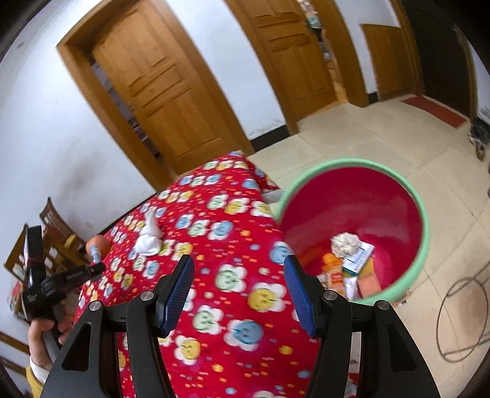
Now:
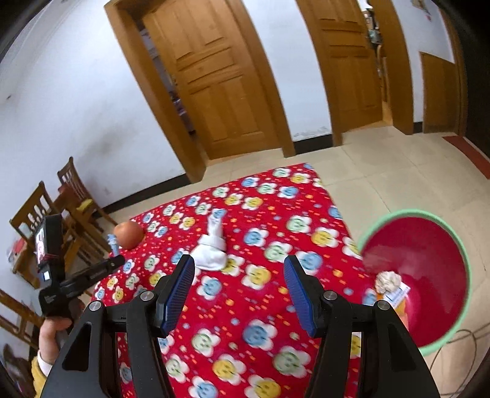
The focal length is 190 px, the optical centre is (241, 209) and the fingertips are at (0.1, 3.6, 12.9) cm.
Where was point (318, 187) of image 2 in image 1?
[238, 168]
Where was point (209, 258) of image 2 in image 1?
[146, 244]
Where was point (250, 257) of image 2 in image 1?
[179, 238]
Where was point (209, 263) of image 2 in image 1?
[148, 249]
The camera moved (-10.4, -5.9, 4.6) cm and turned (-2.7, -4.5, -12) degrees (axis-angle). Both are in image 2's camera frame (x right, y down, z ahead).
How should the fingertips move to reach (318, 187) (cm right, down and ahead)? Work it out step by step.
In image 1: (238, 168)
Lens distortion: too large to triangulate
Depth: about 34.0 cm
Right of the camera: about 14.9 cm
Down from the camera: about -4.3 cm
From the fingertips = (right, down, depth) - fingertips = (14.9, -4.3, 34.0) - (0.1, 3.6, 12.9) = (14.8, -7.9, 21.1) cm
Between the fingers? no
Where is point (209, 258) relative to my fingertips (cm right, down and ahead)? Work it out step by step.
In image 1: (146, 244)
Lens distortion: too large to triangulate
Depth: about 27.2 cm
Right of the camera: about -4.7 cm
Down from the camera: about 7.3 cm
From the fingertips = (right, down, depth) - fingertips = (-4.7, 7.3, 27.2) - (0.1, 3.6, 12.9) = (-4.8, 3.7, 14.3) cm
Between the fingers? no
